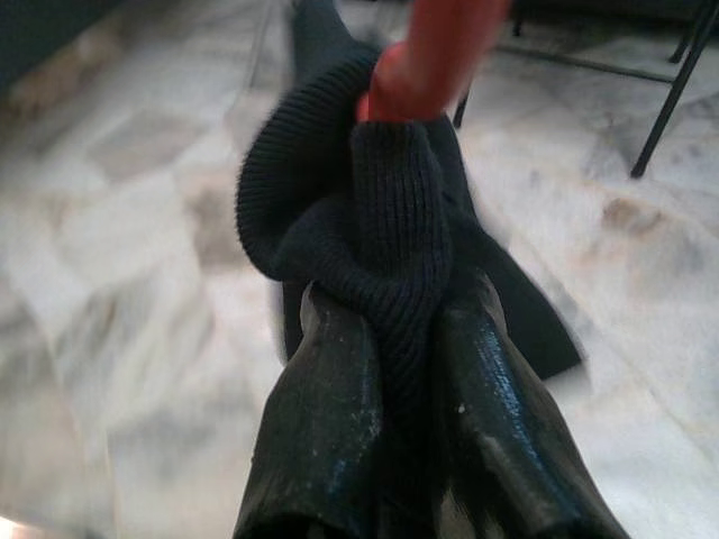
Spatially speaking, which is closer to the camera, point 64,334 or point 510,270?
point 510,270

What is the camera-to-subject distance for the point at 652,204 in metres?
0.894

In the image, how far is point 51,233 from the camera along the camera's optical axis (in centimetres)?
101.8

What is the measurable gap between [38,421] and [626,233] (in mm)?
1140

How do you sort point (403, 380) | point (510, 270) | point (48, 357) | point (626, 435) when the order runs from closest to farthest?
point (403, 380) → point (510, 270) → point (626, 435) → point (48, 357)

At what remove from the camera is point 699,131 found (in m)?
0.971

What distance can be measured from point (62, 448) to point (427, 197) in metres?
0.917

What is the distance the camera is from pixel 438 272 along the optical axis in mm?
73

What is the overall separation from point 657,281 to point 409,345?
0.916 m

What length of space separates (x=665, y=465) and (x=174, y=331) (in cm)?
83.7

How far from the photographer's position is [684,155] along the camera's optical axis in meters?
0.945

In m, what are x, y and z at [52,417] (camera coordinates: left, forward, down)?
(0.544, 0.791, 0.254)

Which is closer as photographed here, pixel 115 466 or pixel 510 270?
pixel 510 270

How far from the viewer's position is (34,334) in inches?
34.54

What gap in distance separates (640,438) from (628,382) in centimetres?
8.8

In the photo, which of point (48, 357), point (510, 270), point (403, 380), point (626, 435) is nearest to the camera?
point (403, 380)

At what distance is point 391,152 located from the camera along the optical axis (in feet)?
0.238

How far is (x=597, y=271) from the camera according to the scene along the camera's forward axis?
0.835 metres

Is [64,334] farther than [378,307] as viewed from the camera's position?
Yes

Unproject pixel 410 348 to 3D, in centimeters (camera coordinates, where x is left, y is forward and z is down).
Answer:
(-0.8, 6.8, 1.1)

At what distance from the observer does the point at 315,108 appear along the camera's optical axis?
80 millimetres

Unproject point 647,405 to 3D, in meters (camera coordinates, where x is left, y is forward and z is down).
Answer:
(-0.449, 0.699, 0.207)

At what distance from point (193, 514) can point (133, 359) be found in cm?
30.4
